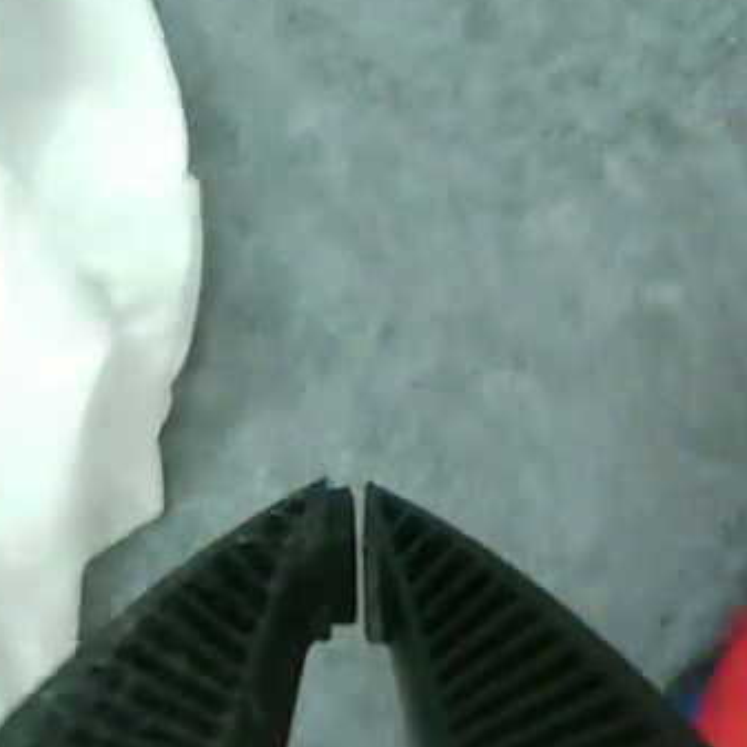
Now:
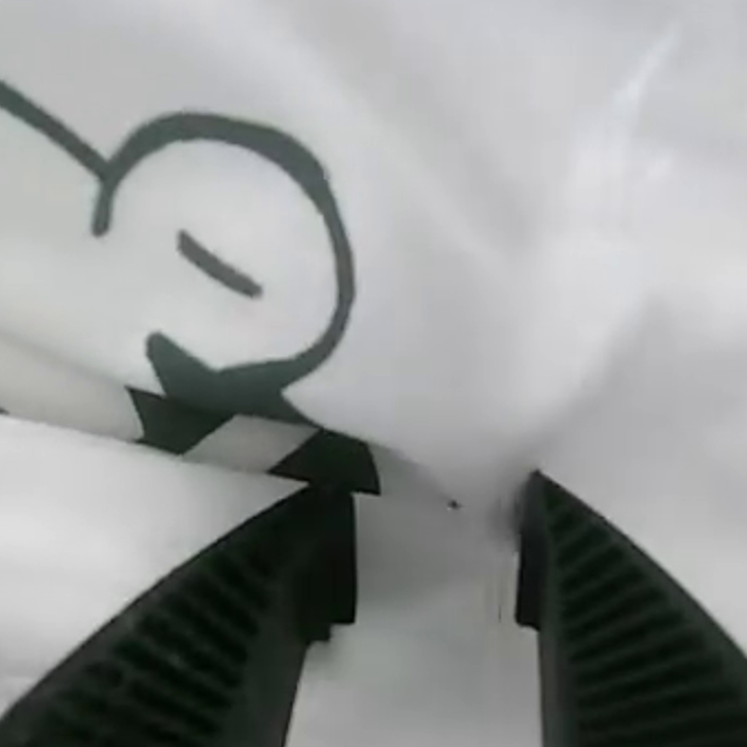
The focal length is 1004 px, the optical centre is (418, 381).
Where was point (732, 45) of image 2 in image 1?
out of view
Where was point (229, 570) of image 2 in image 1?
on the gripper
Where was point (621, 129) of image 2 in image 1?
out of view
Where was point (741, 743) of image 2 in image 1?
on the gripper
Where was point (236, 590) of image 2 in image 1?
on the gripper
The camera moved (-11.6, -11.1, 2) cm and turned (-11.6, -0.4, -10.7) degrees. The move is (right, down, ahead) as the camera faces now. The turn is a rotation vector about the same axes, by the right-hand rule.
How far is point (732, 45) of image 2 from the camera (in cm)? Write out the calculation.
Match in image 1: out of view, so can't triangulate
Estimated depth ≈ 11.6 cm
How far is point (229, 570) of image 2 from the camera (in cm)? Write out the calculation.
Match in image 1: it moves with the camera, so can't triangulate
Estimated depth ≈ 11.0 cm
